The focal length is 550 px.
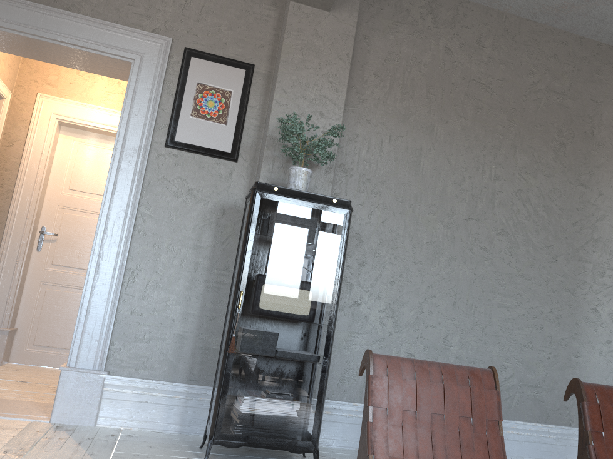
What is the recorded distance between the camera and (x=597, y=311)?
4100mm

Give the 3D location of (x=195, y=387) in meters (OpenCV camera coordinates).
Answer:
(-0.66, 0.95, 3.34)

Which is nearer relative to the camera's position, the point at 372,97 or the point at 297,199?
the point at 297,199

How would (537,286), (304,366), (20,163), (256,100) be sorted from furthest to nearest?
1. (20,163)
2. (537,286)
3. (256,100)
4. (304,366)

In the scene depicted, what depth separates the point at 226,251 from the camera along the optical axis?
11.6ft

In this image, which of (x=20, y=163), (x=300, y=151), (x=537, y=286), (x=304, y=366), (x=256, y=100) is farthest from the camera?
(x=20, y=163)

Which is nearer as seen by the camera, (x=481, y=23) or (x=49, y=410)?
(x=49, y=410)

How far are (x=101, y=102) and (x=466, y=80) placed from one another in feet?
10.8

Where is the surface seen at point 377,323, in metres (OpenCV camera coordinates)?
(0.48, 0.63, 3.70)

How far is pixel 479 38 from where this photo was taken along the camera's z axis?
4.13 m

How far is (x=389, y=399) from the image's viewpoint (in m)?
1.84

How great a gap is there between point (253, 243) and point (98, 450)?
4.16 ft

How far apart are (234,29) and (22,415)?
8.79 ft

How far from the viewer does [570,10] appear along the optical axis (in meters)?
4.06

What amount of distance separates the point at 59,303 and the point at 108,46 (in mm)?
2623

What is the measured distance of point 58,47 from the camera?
3493 mm

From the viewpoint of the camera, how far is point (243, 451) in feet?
10.2

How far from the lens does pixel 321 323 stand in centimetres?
298

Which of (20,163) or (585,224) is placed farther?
(20,163)

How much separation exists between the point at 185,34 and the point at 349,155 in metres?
1.33

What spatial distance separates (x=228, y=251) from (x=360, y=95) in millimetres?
1416

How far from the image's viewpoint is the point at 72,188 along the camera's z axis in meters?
5.23

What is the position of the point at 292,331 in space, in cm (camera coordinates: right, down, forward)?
(-8, 54, 294)
